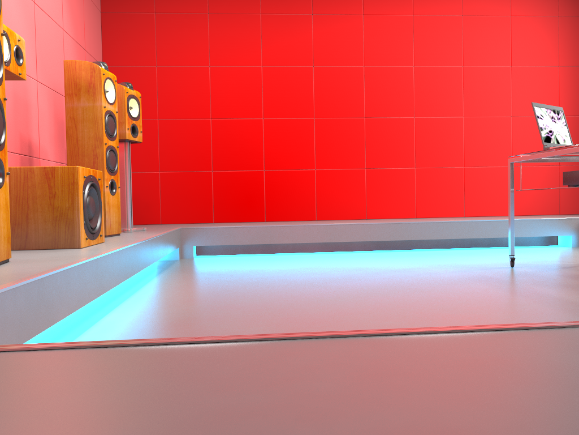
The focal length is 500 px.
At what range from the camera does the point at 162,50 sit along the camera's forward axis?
187 inches

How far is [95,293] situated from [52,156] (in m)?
2.04

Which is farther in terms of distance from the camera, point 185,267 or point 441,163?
point 441,163

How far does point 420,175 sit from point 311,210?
115 cm

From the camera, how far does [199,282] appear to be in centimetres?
277

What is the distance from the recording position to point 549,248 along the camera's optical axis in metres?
4.20

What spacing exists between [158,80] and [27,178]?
2.84 m

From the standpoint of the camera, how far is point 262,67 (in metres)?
4.84

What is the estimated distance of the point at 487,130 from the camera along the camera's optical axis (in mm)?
5029

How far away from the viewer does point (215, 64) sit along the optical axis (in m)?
4.80

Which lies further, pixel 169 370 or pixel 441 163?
pixel 441 163

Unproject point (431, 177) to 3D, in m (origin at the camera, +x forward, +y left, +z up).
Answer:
(5.00, -1.42, 0.40)

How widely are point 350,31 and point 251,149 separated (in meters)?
1.51

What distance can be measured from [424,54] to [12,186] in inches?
160

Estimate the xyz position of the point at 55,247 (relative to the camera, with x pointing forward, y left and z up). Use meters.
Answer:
(2.18, 1.02, -0.13)

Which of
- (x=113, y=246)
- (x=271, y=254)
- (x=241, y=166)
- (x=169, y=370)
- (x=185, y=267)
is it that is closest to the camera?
(x=169, y=370)

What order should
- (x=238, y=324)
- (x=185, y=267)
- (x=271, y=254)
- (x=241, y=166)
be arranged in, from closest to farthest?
1. (x=238, y=324)
2. (x=185, y=267)
3. (x=271, y=254)
4. (x=241, y=166)

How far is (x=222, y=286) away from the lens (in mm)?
2620

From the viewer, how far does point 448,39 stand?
4.97 metres

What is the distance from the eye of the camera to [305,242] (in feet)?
13.5

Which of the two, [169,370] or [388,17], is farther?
[388,17]

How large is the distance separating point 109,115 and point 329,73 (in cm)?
250

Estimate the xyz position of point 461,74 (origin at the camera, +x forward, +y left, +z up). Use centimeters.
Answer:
(499, -171, 142)
